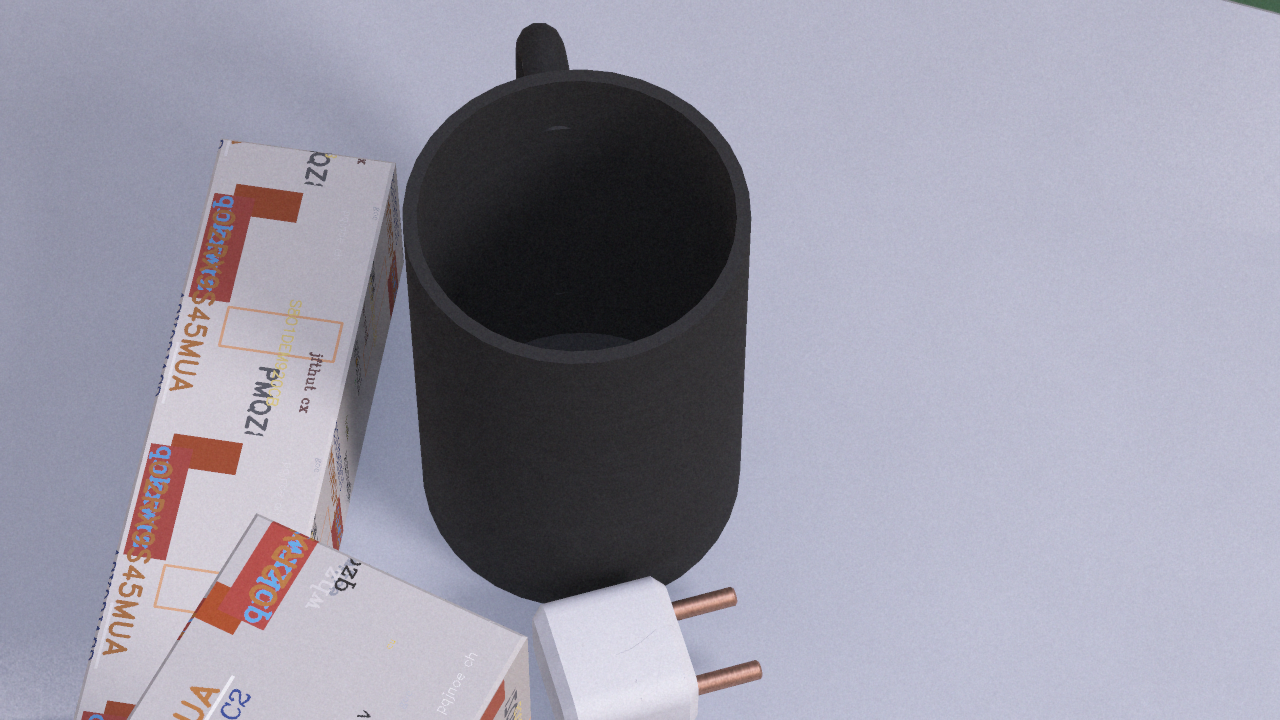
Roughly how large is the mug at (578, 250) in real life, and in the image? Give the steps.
True size: about 12.2 cm
Edge pixels: (562, 40), (606, 586)
Apparent size = sqrt((606 - 562)^2 + (586 - 40)^2) = 548 px
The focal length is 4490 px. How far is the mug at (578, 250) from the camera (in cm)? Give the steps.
Distance = focal length * true size / apparent size = 4490 * 12.2 / 548 = 100.0 cm
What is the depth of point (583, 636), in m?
0.98
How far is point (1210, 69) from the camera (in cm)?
108.7
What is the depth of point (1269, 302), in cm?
105.3
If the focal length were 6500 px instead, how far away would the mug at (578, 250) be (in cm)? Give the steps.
Distance = focal length * true size / apparent size = 6500 * 12.2 / 548 = 144.7 cm
